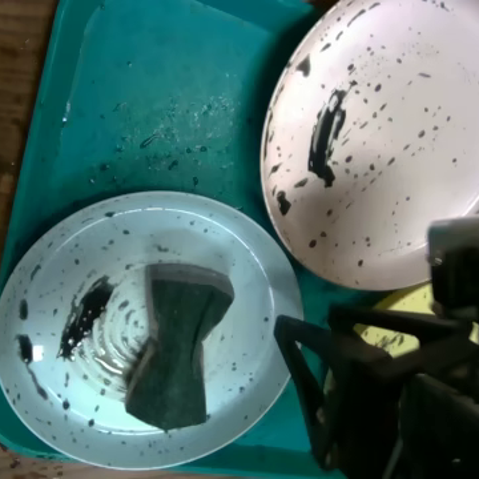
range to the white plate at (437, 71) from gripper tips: 25.0cm
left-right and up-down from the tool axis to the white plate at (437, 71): 14.4cm right; 5.1cm up
